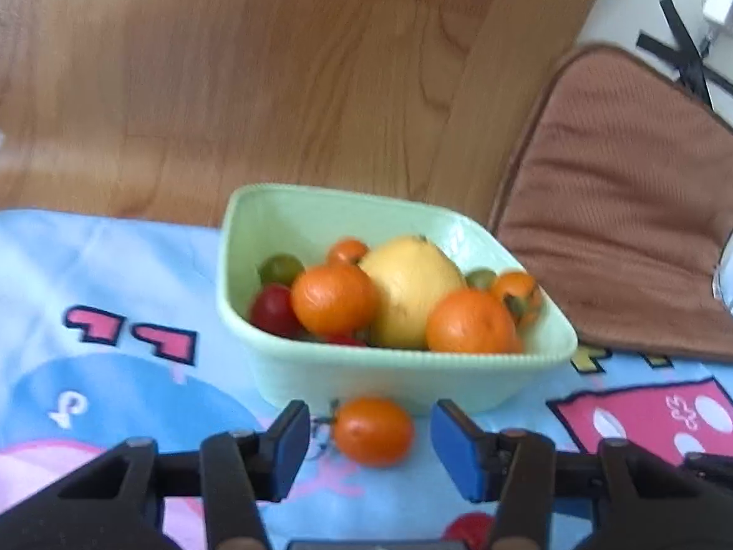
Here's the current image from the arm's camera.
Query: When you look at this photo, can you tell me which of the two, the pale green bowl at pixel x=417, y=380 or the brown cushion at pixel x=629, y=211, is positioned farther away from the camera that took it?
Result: brown cushion
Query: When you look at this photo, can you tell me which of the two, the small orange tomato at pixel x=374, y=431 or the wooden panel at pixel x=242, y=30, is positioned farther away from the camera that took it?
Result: wooden panel
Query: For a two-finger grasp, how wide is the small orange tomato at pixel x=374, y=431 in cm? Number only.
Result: 3.5
